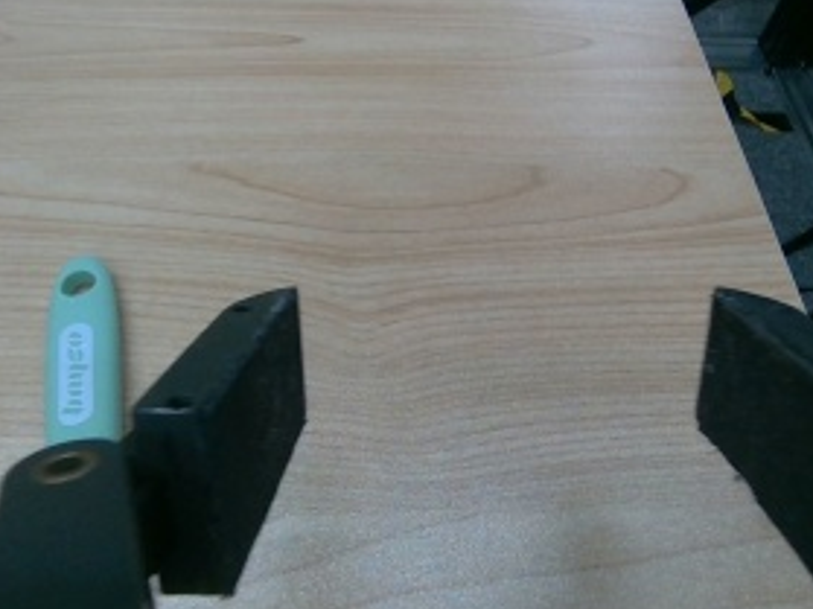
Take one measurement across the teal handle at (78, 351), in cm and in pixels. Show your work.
Physical size ≈ 1.5 cm
Edges: (48, 351), (118, 351)
Size in pixels = 118 − 48 = 70 px
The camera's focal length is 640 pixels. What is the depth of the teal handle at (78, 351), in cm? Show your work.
Distance = focal length × physical size ÷ size in pixels = 640 × 1.5 ÷ 70 = 13.7 cm
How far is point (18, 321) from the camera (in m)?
0.148
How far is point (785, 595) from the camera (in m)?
0.124
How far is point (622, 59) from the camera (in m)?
0.211
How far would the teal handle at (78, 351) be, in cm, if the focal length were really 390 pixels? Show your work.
Distance = focal length × physical size ÷ size in pixels = 390 × 1.5 ÷ 70 = 8.4 cm
